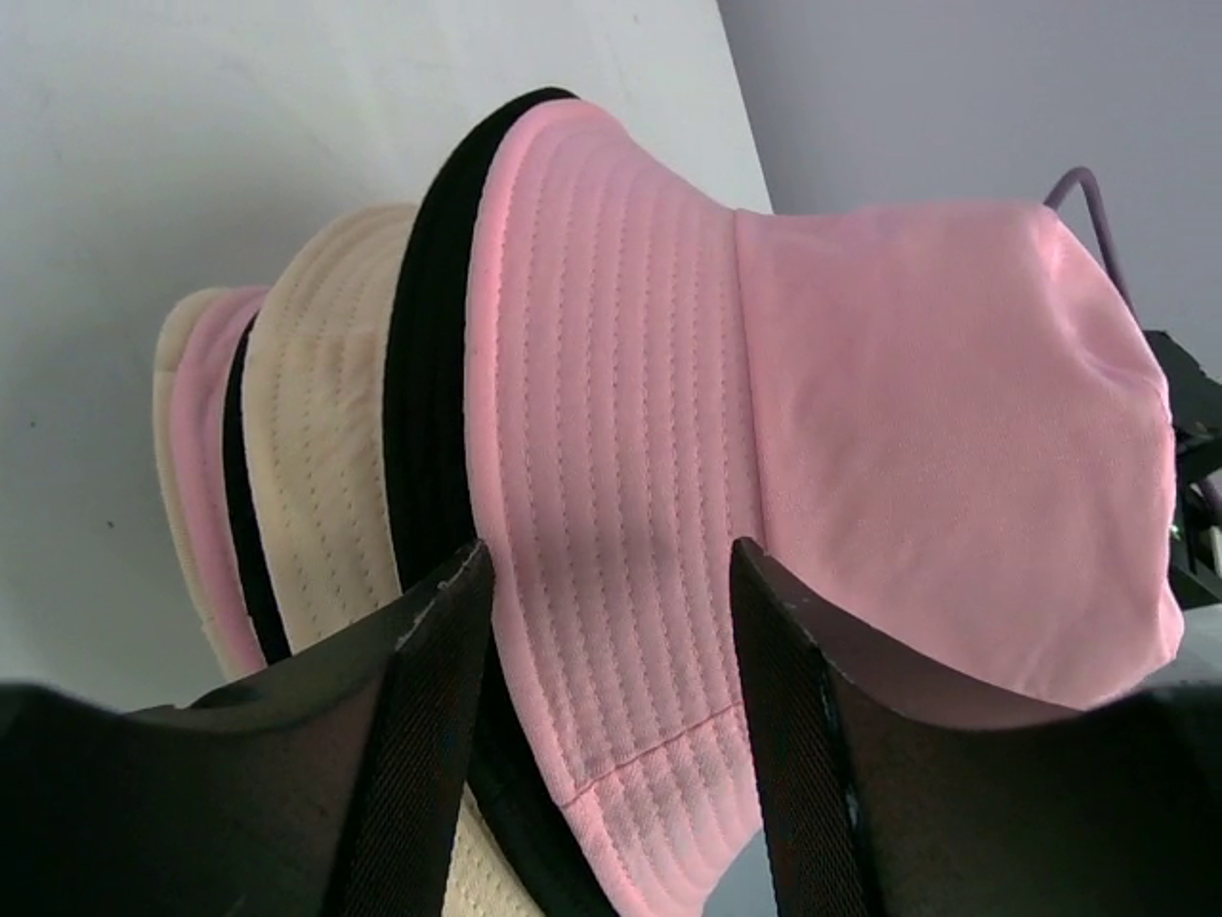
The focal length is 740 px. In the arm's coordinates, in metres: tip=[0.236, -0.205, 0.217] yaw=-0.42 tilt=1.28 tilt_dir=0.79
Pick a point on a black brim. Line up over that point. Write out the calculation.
Black brim: pixel (430, 344)
Where the gripper would land: (567, 558)
Offset right in the picture ≈ -0.027 m
Offset up in the picture ≈ 0.044 m
Picture right, in the arm's axes = (cos(yaw), sin(yaw)) = (cos(-0.42), sin(-0.42)) = (0.913, -0.408)
Picture up, in the arm's axes = (-sin(yaw), cos(yaw)) = (0.408, 0.913)
Move = offset right × picture right + offset up × picture up = -0.027 × (0.913, -0.408) + 0.044 × (0.408, 0.913) = (-0.007, 0.051) m
Goal = tip + move = (0.236, -0.205) + (-0.007, 0.051) = (0.229, -0.154) m
Length of the move = √((-0.007)² + 0.051²) = 0.051 m
Lined up to begin with (within 0.02 m)? 0.051 ≥ 0.02, so no
